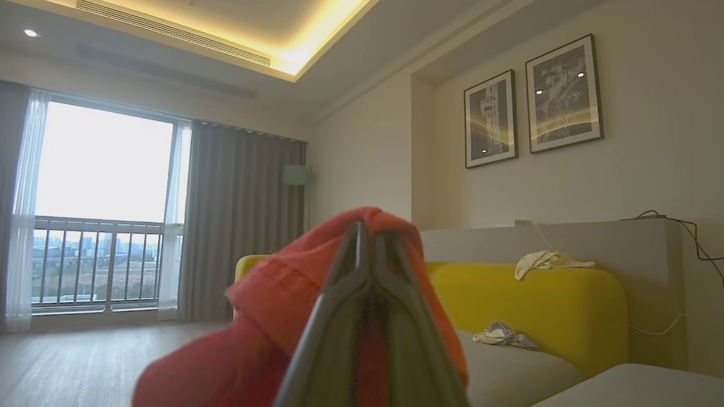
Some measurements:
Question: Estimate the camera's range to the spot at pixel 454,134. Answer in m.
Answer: 2.382 m.

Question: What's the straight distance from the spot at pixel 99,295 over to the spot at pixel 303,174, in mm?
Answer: 2005 mm.

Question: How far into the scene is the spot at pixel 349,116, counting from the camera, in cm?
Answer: 311.1 cm.

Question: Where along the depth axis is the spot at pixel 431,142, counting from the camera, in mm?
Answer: 2494 mm.

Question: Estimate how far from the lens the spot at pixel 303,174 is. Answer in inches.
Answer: 140.9 in.

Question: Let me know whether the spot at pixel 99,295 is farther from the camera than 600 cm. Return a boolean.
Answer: False

